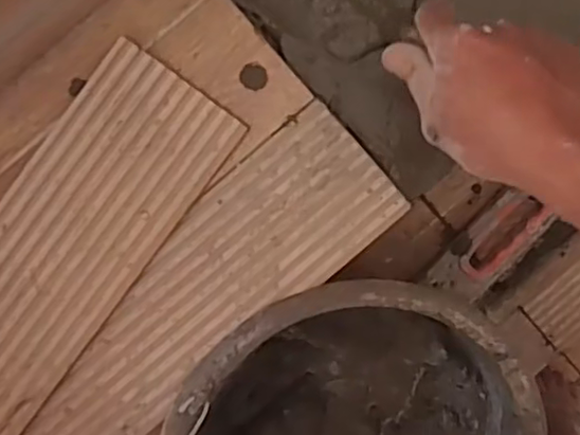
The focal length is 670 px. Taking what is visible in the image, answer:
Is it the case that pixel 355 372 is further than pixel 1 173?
Yes

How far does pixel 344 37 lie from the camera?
1.497 ft

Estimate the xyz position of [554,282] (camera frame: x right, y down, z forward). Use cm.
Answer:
(27.8, 6.9, 66.8)

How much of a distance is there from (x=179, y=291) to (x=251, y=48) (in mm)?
176

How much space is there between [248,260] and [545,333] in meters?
0.370

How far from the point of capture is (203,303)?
49.3 cm

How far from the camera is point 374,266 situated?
27.40 inches

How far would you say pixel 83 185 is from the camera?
19.13 inches

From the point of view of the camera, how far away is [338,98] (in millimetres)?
467

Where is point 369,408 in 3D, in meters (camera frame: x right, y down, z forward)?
(0.074, 0.171, 0.606)

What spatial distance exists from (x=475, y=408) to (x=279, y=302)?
0.702ft

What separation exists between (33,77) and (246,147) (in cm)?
14.7

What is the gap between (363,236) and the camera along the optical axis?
47.0 cm

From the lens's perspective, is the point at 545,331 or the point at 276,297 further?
the point at 545,331

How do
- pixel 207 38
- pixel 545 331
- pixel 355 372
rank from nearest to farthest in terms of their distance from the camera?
1. pixel 207 38
2. pixel 355 372
3. pixel 545 331

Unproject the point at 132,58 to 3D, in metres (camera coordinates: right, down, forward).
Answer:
(-0.099, -0.106, 0.469)

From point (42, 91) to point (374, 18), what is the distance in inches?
8.97

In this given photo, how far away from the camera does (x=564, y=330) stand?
0.677 m

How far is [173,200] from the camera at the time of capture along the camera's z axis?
0.479m

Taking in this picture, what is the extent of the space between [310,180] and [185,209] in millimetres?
86

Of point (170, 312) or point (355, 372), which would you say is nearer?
point (170, 312)

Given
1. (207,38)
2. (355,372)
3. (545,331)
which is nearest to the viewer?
(207,38)

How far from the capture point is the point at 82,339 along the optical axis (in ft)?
1.648
